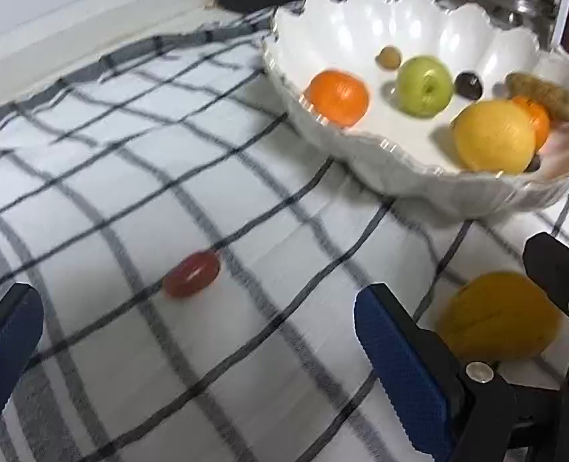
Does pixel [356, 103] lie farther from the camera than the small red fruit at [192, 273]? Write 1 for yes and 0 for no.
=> 1
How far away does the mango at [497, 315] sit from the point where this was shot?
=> 183 millimetres
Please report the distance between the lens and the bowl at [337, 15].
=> 349 millimetres
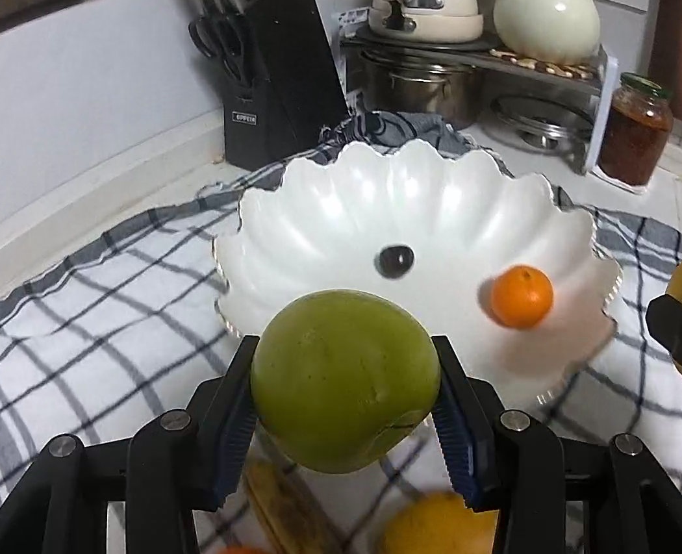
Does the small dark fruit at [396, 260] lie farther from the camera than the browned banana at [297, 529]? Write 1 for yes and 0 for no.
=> 1
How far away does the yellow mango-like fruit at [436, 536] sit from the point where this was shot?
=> 158 millimetres
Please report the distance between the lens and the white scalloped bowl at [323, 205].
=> 351 millimetres
